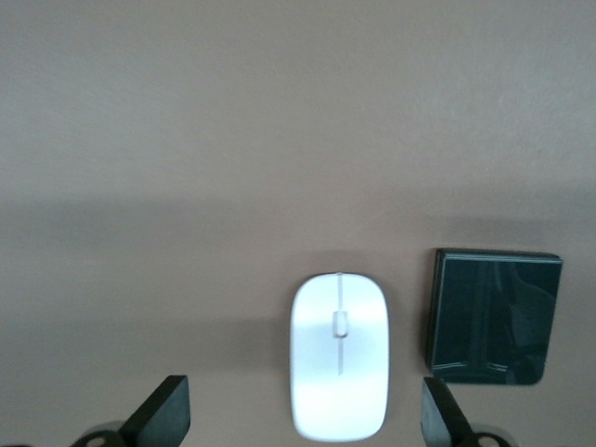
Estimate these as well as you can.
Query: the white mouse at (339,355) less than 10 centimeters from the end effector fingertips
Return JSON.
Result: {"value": true}
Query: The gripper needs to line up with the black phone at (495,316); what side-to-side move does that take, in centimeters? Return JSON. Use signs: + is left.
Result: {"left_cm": -10.7}
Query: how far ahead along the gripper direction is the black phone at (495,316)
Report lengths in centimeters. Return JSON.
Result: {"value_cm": 6.9}
